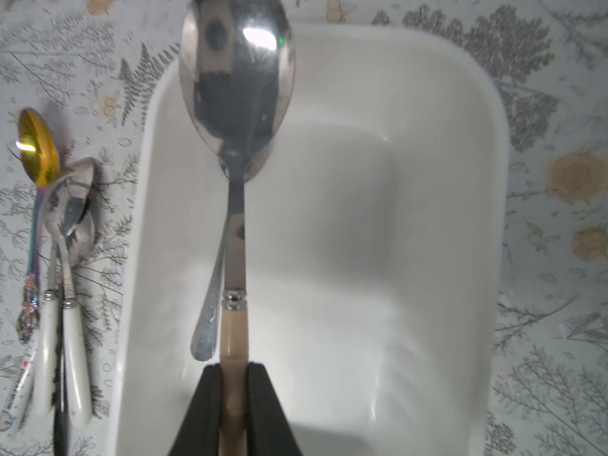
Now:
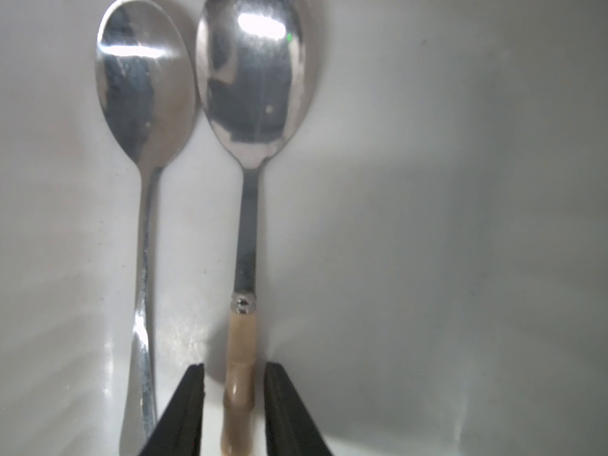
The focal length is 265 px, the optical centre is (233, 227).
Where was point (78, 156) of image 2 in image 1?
[193, 165]
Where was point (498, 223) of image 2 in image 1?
[389, 208]
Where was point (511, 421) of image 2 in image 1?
[400, 304]
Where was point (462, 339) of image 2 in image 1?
[376, 263]
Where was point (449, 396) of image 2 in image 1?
[372, 293]
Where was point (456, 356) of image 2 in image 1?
[374, 272]
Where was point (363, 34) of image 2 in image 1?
[330, 124]
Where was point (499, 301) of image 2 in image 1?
[391, 244]
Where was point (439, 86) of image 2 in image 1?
[362, 148]
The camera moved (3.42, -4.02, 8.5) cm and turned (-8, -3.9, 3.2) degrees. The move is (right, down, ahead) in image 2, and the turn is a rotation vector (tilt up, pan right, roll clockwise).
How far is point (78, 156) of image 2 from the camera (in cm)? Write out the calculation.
Same point in image 1: (193, 165)
Lens distortion: small
Without the rotation = (193, 165) rotated by (8, 3.9, -3.2) degrees = (205, 127)
Parallax in x = 205 - 78 = 127 px
Pixels from centre = 205 - 233 = -28 px
Depth = (focal length * move right - pixels from centre * move ahead) / parallax = (265 * 3.42 - (-28) * 8.5) / 127 = (906.3 - (-238)) / 127 = 1144.3 / 127 = 9.0 cm
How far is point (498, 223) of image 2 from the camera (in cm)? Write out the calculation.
Same point in image 1: (389, 208)
Lens distortion: small
Without the rotation = (389, 208) rotated by (8, 3.9, -3.2) degrees = (416, 159)
Parallax in x = 416 - 498 = -82 px
Pixels from centre = 416 - 233 = 183 px
Depth = (focal length * move right - pixels from centre * move ahead) / parallax = (265 * 3.42 - 183 * 8.5) / (-82) = (906.3 - 1555.5) / (-82) = -649.2 / (-82) = 7.9 cm
